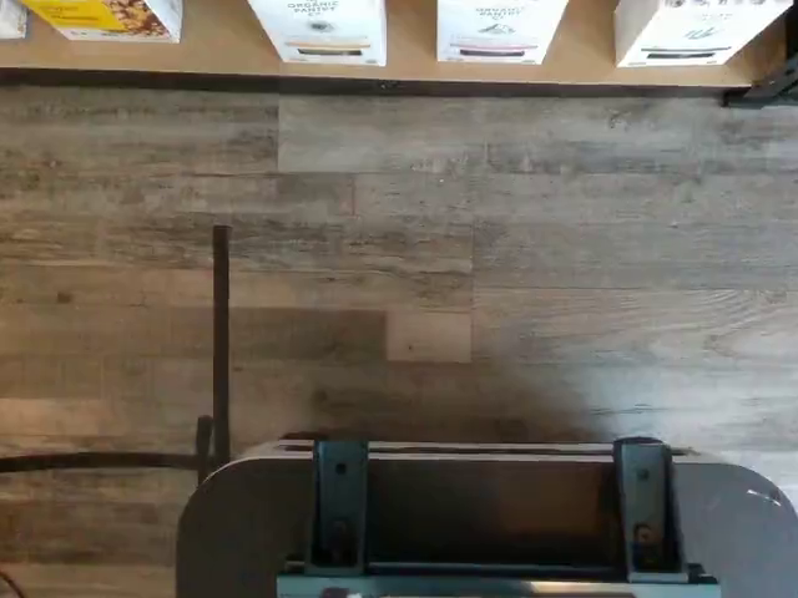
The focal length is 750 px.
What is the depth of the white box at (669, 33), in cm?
77.1
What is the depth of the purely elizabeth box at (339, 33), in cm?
78.2
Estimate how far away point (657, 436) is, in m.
0.93
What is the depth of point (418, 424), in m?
0.94
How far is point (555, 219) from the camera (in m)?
0.94
